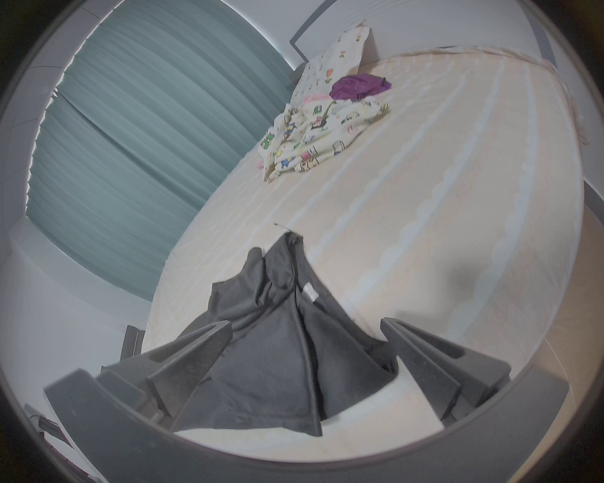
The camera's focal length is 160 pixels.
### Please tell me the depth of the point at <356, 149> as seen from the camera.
24.9 cm

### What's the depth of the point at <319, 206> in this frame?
23.6 cm

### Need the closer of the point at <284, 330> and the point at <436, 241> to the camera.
the point at <436, 241>

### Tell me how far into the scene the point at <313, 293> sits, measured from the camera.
16.6 cm

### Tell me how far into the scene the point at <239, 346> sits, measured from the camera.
18.0 cm

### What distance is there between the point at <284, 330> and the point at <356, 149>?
28.7 cm

